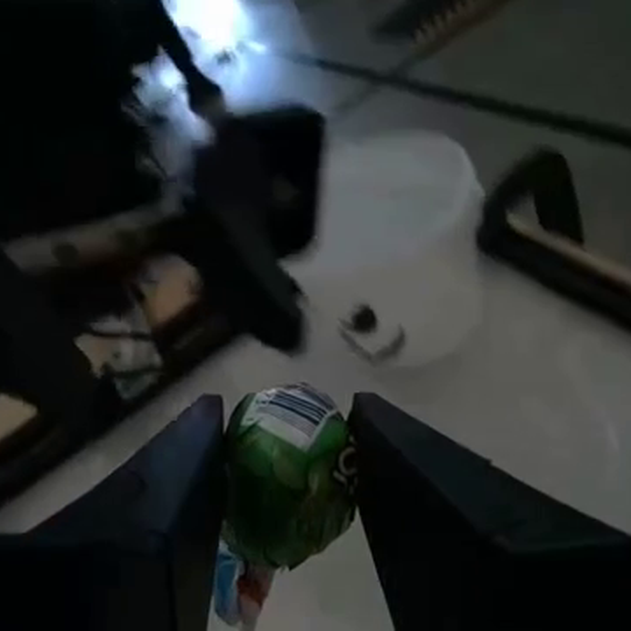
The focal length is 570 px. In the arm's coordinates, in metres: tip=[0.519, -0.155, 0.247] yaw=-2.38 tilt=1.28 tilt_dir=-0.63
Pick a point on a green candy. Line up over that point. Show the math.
Green candy: at (290, 444)
Spot straight below the gripper: (291, 414)
Error right in the picture ~ 0.002 m
Error up in the picture ~ -0.013 m
Picture right, in the arm's axes = (cos(yaw), sin(yaw)) = (cos(-2.38), sin(-2.38)) = (-0.724, -0.690)
Picture up, in the arm's axes = (-sin(yaw), cos(yaw)) = (0.690, -0.724)
Move = error right * picture right + error up * picture up = 0.002 * (-0.724, -0.690) + (-0.013) * (0.690, -0.724) = (-0.010, 0.008) m
Goal = tip + move = (0.519, -0.155) + (-0.010, 0.008) = (0.509, -0.147) m
Distance to move = sqrt((-0.010)**2 + 0.008**2) = 0.013 m
Lined up to begin with (within 0.02 m)? 0.013 < 0.02, so yes
